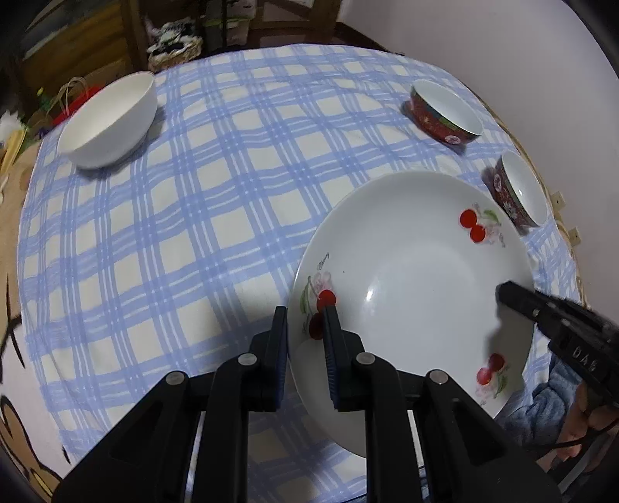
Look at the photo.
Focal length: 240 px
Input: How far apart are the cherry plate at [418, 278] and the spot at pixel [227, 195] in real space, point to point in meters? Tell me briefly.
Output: Looks like 0.161 meters.
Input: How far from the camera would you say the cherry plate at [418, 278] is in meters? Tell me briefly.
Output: 0.150 meters from the camera.
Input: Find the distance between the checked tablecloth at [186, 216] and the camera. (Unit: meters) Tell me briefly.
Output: It's roughly 0.177 meters from the lens.
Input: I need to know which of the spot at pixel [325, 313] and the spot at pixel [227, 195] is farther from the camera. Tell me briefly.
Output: The spot at pixel [227, 195] lies farther out.
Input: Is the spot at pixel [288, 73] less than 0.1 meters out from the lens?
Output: no
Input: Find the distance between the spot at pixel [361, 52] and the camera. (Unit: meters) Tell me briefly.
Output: Looks like 0.312 meters.
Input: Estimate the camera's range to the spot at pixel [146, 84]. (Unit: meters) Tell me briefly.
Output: Its depth is about 0.176 meters.
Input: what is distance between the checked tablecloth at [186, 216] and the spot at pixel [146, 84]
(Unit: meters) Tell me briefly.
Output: About 0.185 meters.
